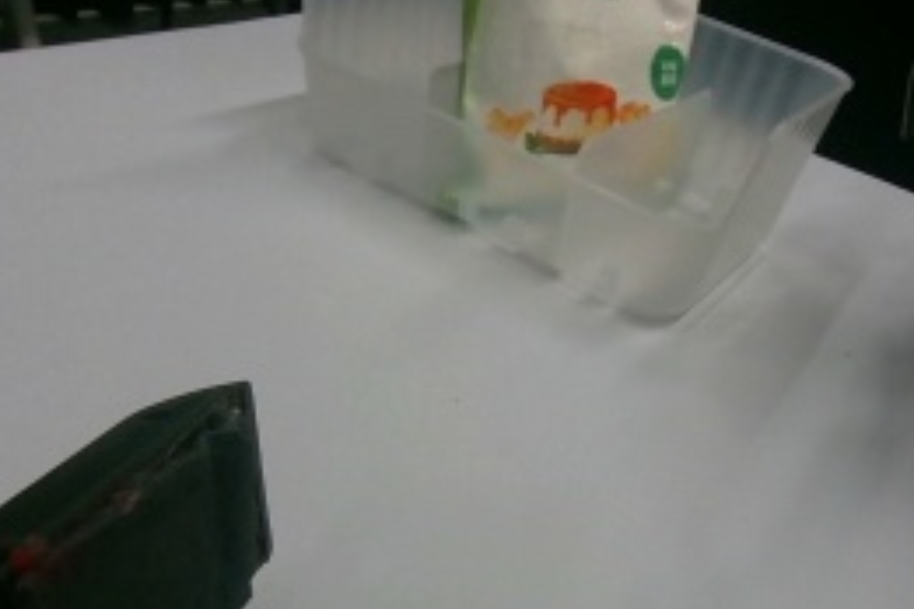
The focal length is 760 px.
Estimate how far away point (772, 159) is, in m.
0.291
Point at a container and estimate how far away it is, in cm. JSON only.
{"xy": [646, 215], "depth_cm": 28.8}
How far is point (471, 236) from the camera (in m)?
0.346
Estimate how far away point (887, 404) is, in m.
0.313
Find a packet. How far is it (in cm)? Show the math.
Location: (576, 29)
Edge pixels: (467, 63), (684, 63)
Size in the image = 684 - 467 = 217 px
Real size ≈ 10.0 cm
Depth = focal length · real size / size in the image = 760 · 10.0 / 217 = 35.0 cm
